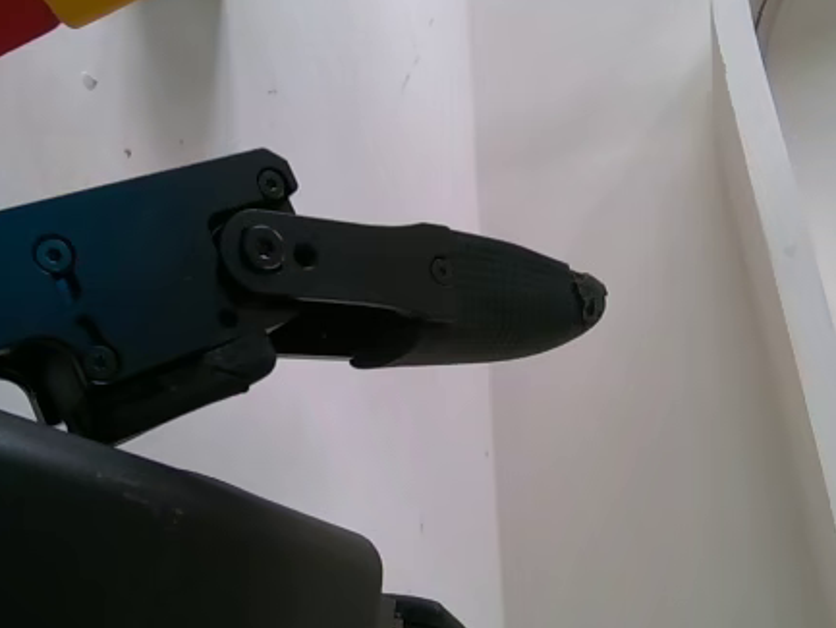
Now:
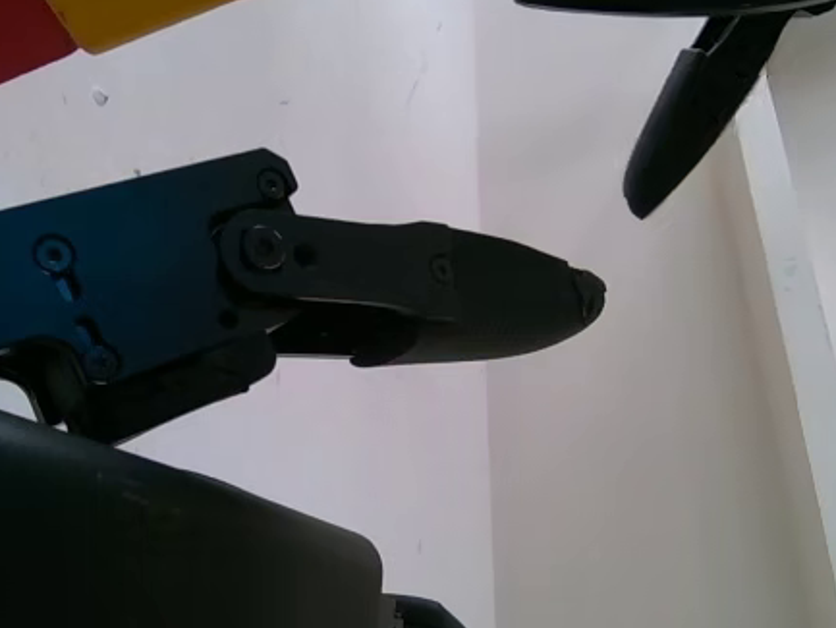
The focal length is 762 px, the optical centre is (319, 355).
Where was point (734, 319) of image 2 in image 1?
[737, 302]
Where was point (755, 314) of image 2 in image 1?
[758, 295]
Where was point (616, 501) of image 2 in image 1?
[624, 486]
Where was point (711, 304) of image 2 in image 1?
[714, 288]
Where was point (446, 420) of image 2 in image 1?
[448, 404]
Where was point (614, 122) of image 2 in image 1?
[613, 113]
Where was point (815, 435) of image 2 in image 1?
[818, 411]
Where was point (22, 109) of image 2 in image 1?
[14, 92]
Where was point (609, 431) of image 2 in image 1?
[615, 418]
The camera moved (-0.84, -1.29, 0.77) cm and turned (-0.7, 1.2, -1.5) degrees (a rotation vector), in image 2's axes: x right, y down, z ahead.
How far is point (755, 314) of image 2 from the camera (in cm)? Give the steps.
Match in image 1: (758, 295)
Lens distortion: small
Without the rotation = (758, 295) rotated by (0.7, -1.2, 1.5) degrees = (739, 298)
Disparity in x = 739 - 755 = -16 px
Pixels from centre = 739 - 319 = 420 px
Depth = (focal length × move right - pixels from centre × move ahead) / disparity = (762 × (-0.84) - 420 × 0.77) / (-16) = (-640.08 - 323.4) / (-16) = -963.48 / (-16) = 60.2 cm
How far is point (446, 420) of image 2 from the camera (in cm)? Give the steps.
Match in image 1: (448, 404)
Lens distortion: small
Without the rotation = (448, 404) rotated by (0.7, -1.2, 1.5) degrees = (430, 398)
Disparity in y = 398 - 420 = -22 px
Pixels from centre = 398 - 355 = 43 px
Depth = (focal length × move down - pixels from centre × move ahead) / disparity = (762 × (-1.29) - 43 × 0.77) / (-22) = (-982.98 - 33.11) / (-22) = -1016.09 / (-22) = 46.2 cm
